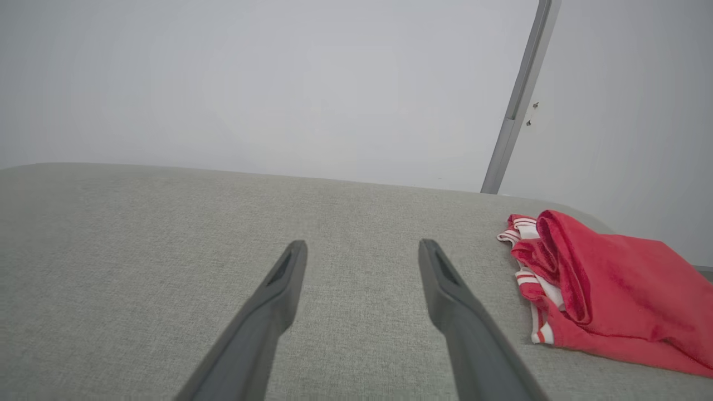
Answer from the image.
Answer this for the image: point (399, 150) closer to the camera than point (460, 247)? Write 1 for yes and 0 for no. 0
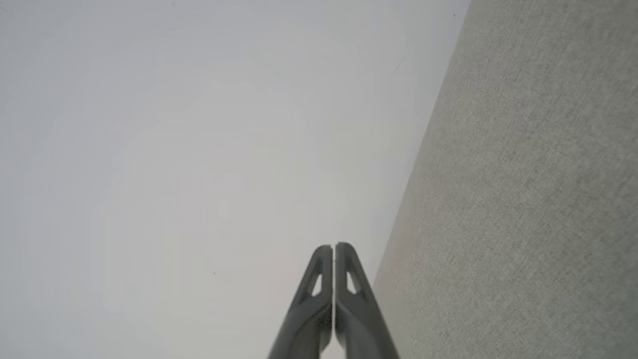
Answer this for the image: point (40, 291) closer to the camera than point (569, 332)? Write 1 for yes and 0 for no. 0
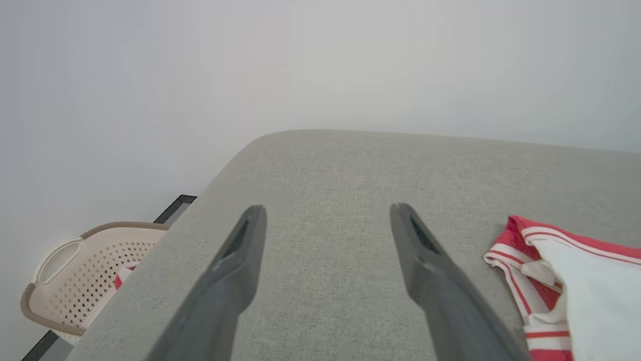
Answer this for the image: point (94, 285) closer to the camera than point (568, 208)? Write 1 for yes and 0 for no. 0
